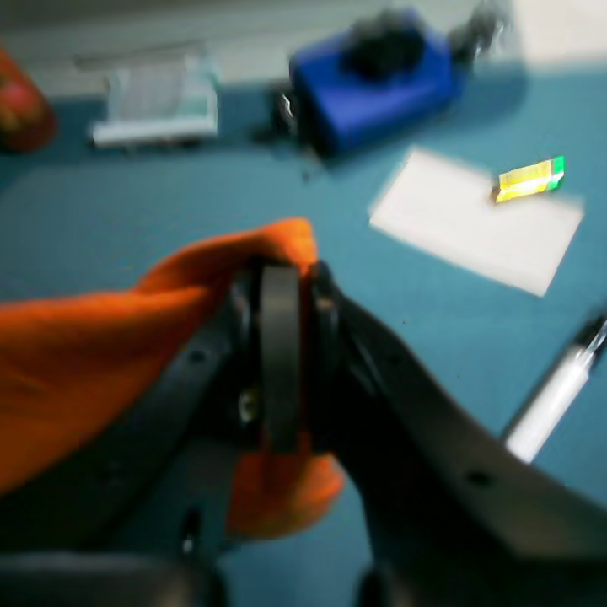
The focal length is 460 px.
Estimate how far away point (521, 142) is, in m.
0.367
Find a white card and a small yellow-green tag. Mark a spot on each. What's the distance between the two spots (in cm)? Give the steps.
White card: pixel (471, 221), depth ≈ 34.7 cm
Small yellow-green tag: pixel (529, 178), depth ≈ 34.9 cm
Offset in the image plane ≈ 5.6 cm
Depth offset = 34.9 − 34.7 = 0.2 cm
Total distance = √(offset in the image plane² + depth offset²) = √(5.6² + 0.2²) = 5.6 cm
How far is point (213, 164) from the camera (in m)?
0.407
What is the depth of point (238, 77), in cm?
44.4
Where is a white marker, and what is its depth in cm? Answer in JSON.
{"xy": [552, 388], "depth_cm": 28.2}
